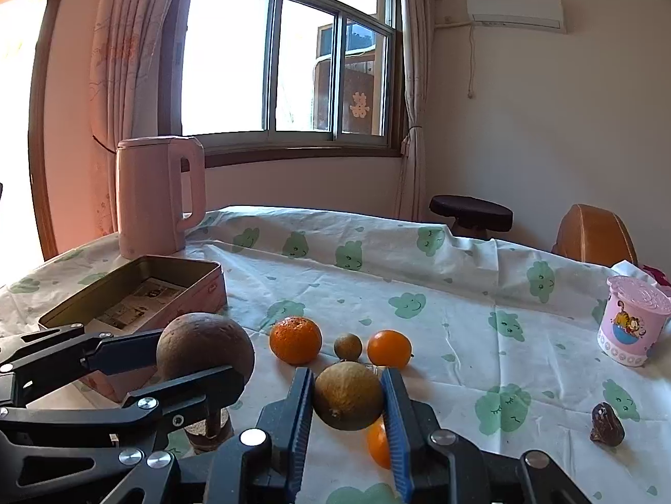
range the brownish-yellow fruit near (347, 401) to the brown fruit near (199, 341) (centimeters): 7.2
width (the brownish-yellow fruit near (347, 401)) (centimeters): 2.4
the brownish-yellow fruit near (347, 401)-the brown fruit near (199, 341) closer to camera: brownish-yellow fruit
